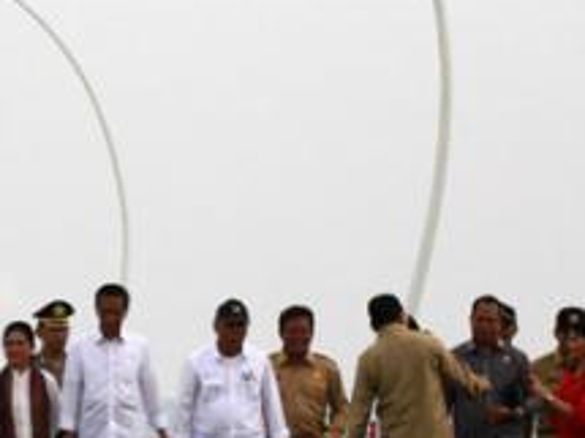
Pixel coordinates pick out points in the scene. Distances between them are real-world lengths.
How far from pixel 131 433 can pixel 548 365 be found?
2.58 meters

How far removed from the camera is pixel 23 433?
23.4 metres

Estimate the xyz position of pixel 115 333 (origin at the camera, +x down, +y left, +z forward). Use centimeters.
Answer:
(65, 100, 2360)

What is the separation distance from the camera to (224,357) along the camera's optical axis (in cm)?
2359

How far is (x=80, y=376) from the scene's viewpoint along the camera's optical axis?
77.0 feet

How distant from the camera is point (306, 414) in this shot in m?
24.0

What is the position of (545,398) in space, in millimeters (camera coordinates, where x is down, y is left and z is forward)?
(979, -1376, 22816)

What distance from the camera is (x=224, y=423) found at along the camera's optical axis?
23.4 meters

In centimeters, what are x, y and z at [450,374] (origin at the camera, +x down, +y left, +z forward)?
(84, -86, 2277)

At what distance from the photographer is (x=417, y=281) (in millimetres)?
40861

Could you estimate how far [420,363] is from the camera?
22566 millimetres

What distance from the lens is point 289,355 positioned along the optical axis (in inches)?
953

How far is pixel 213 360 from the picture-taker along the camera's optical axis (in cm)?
2363
